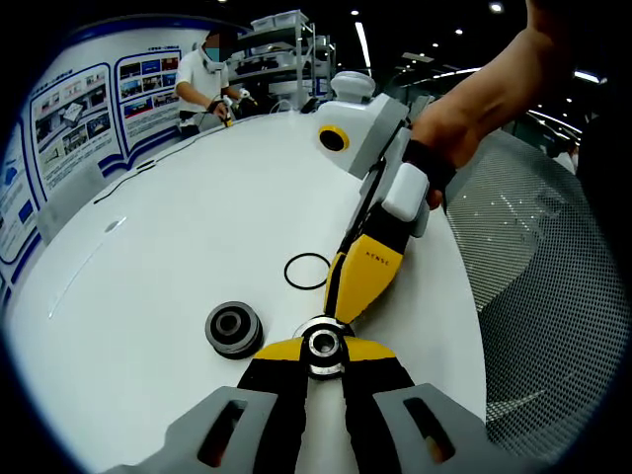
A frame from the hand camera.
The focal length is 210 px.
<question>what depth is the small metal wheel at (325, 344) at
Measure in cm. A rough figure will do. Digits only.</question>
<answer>13</answer>
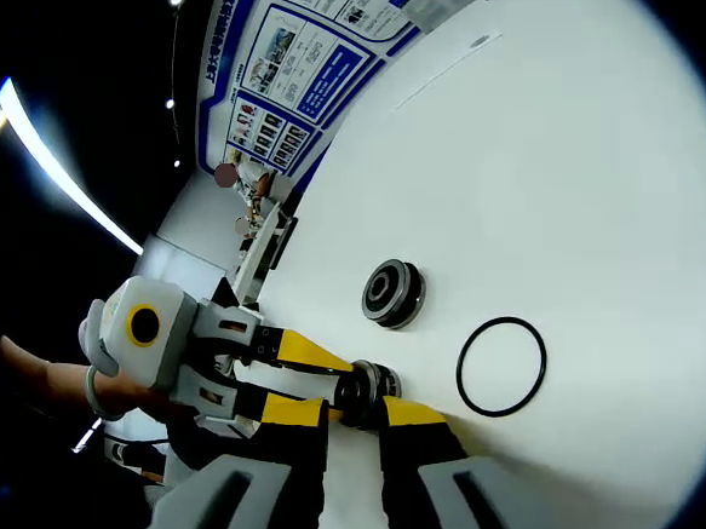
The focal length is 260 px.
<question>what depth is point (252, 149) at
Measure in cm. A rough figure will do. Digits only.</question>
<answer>327</answer>
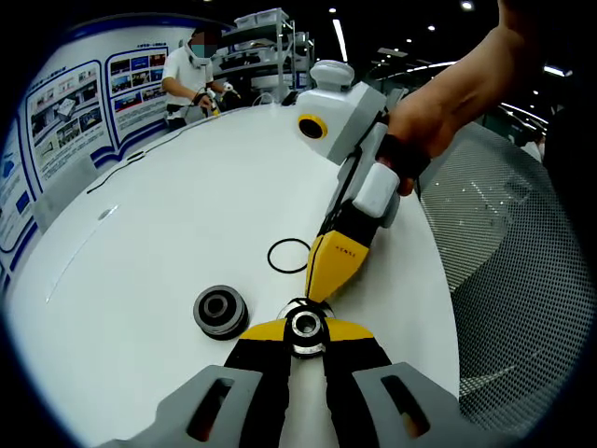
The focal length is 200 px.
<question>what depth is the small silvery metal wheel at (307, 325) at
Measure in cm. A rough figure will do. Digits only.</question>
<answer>13</answer>
